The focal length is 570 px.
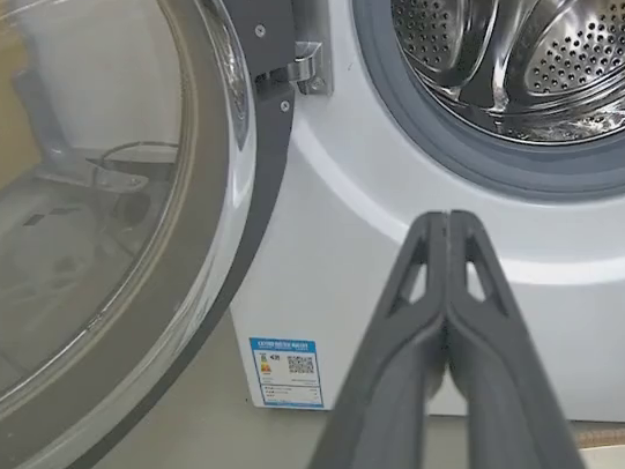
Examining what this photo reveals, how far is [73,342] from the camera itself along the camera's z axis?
34.5 centimetres

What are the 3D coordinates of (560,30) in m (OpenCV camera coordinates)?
(0.335, -0.283, 0.713)

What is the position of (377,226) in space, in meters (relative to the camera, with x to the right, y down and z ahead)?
(0.055, -0.006, 0.500)

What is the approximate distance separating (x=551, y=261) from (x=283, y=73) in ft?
0.95

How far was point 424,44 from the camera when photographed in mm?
757

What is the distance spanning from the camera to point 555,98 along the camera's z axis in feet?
2.48

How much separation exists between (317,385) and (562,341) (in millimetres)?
269

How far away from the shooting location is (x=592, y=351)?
0.53 meters

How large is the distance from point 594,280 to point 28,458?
425mm

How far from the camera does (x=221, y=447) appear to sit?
68.9 cm

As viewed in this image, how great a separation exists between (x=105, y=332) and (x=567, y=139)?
1.236 feet

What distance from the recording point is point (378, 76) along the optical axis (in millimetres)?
438

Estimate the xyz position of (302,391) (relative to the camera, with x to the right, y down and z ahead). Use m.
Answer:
(-0.010, 0.172, 0.653)

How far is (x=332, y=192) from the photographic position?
0.49m

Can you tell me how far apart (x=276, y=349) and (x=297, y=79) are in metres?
0.31

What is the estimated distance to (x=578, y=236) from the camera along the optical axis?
1.556 ft

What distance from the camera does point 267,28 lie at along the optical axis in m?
0.37

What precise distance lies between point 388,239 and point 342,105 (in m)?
0.12
